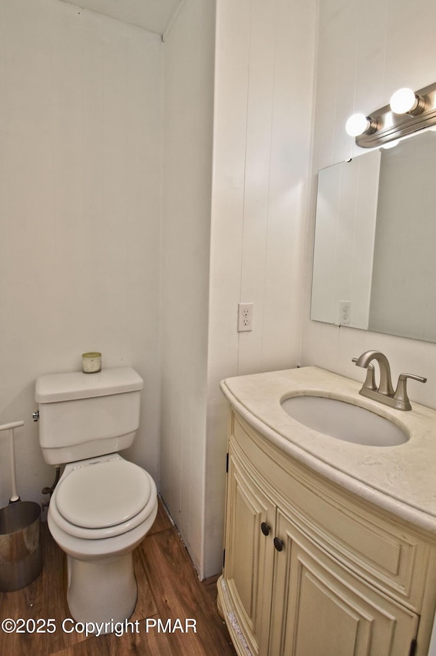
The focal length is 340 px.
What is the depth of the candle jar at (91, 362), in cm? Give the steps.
Edge pixels: (91, 351), (91, 373)
True size: about 10.6 cm
Size in the image = 373 - 351 = 22 px
Depth = focal length * true size / size in the image = 340 * 10.6 / 22 = 163.8 cm
